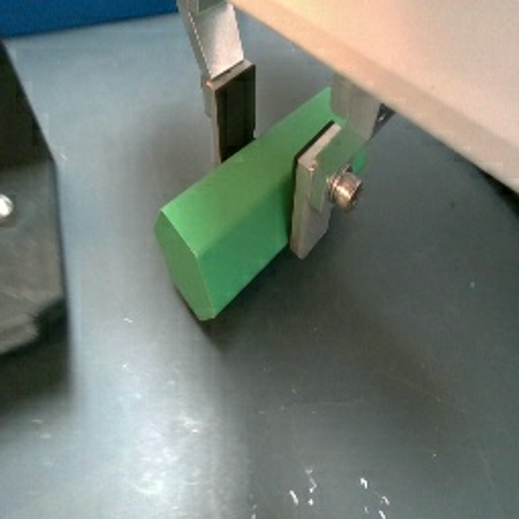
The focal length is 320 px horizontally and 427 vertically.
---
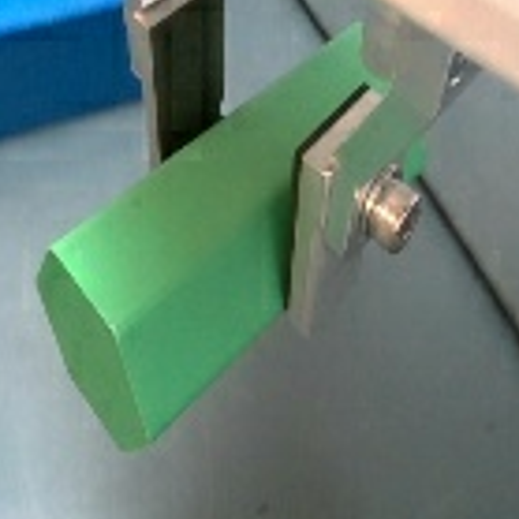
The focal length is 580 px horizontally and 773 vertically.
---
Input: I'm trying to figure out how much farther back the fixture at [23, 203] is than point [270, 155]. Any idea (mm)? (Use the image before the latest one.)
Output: 30 mm.
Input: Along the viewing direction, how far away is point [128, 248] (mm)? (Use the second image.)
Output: 116 mm.
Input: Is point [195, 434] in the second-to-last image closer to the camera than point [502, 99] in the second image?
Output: Yes.
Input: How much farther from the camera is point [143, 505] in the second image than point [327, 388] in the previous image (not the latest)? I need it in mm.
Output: 91 mm.
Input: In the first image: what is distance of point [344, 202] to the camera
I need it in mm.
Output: 108 mm.
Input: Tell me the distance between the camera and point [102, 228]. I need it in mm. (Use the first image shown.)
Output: 165 mm.
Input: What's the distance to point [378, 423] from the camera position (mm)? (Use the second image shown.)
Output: 257 mm.
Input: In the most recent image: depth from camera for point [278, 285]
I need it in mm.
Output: 136 mm.
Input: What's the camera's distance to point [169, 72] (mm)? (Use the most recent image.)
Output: 137 mm.
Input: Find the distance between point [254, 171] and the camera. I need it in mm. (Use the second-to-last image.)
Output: 124 mm.
